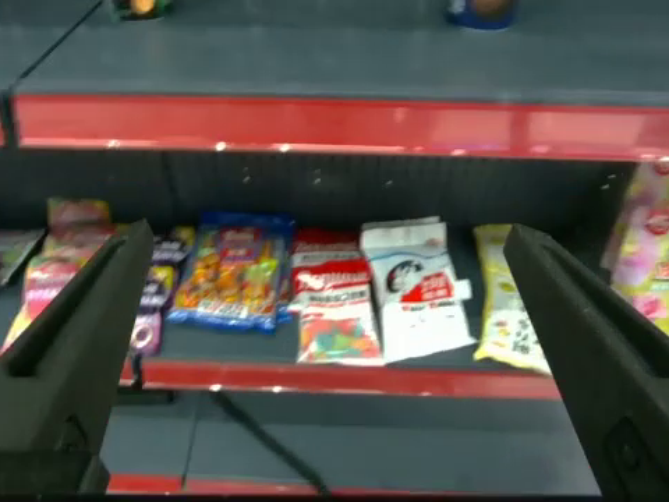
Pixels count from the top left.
### So how far away from us is the spot at (506, 377) in this picture, in cm? Number only.
66.7

### Tell me if the spot at (278, 197) is nearer to the camera than 36 cm. True or false?
false

### If I drew a straight line from the spot at (248, 144) to the spot at (208, 359), how long would it be, in cm? Number only.
39.0

